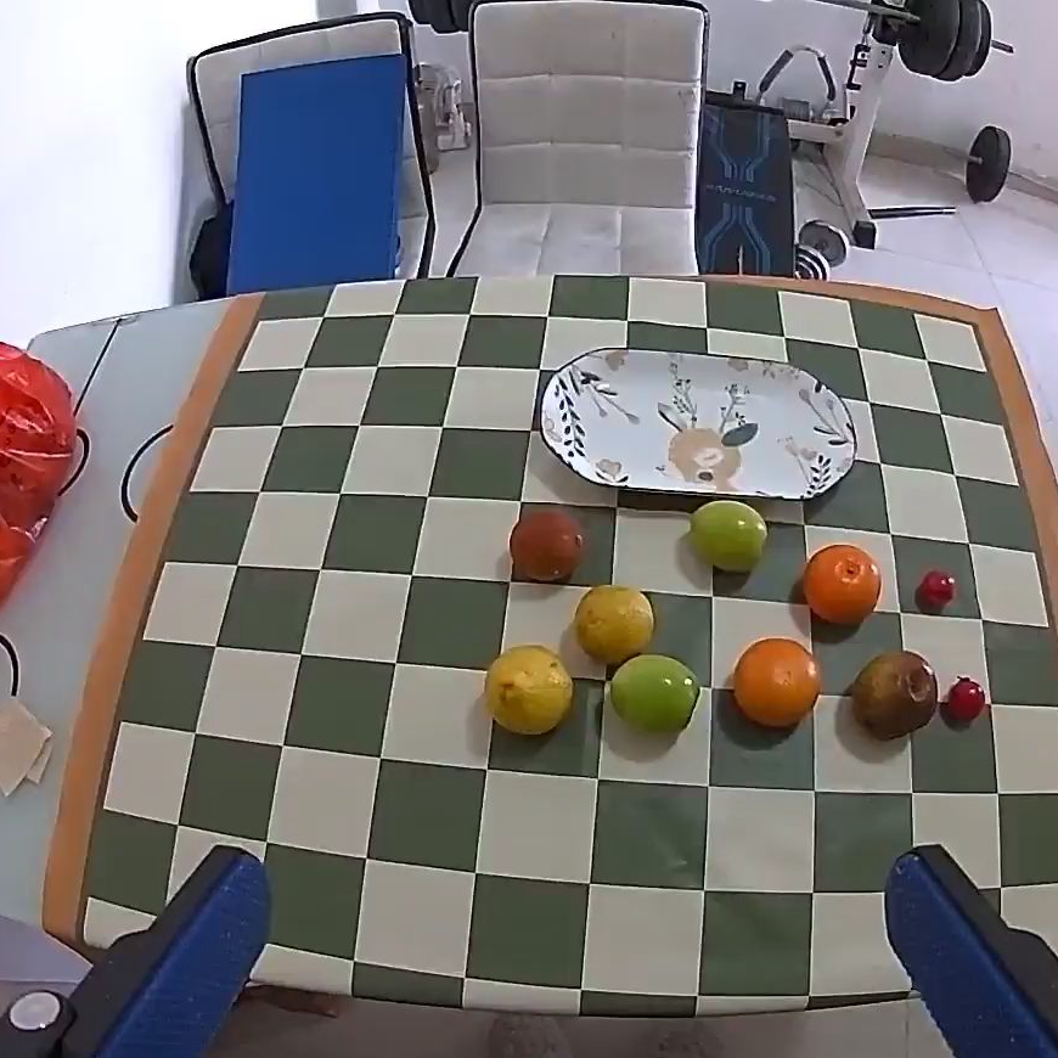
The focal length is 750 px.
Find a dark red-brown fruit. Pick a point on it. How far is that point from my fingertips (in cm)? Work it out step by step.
Where the fingertips would meet: at (575, 826), depth ≈ 13.1 cm
Dark red-brown fruit: at (547, 546), depth ≈ 55.4 cm
Forward = object depth - fingertip depth = 55.4 - 13.1 = 42.3 cm
Right of the fingertips ≈ -2.1 cm
Down from the fingertips ≈ -9.8 cm
Total distance = √(forward² + right² + down²) = √(42.3² + (-2.1)² + (-9.8)²) = 43.5 cm
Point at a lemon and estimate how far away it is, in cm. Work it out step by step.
Position in the image: (614, 622)
Edges: (578, 642), (650, 601)
Apparent span = √((650 - 578)² + (642 - 601)²) = 83 px
Real span ≈ 6.0 cm
Depth = focal length · real span / apparent span = 750 · 6.0 / 83 = 54.2 cm
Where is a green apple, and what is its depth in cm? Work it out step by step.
Position in the image: (726, 534)
Edges: (689, 530), (767, 543)
Apparent span = √((767 - 689)² + (543 - 530)²) = 79 px
Real span ≈ 6.2 cm
Depth = focal length · real span / apparent span = 750 · 6.2 / 79 = 58.9 cm
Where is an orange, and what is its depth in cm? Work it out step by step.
Position in the image: (842, 585)
Edges: (834, 627), (848, 543)
Apparent span = √((848 - 834)² + (627 - 543)²) = 85 px
Real span ≈ 6.7 cm
Depth = focal length · real span / apparent span = 750 · 6.7 / 85 = 59.1 cm
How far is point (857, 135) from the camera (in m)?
1.78
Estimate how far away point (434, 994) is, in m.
0.47
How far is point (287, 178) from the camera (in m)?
1.01
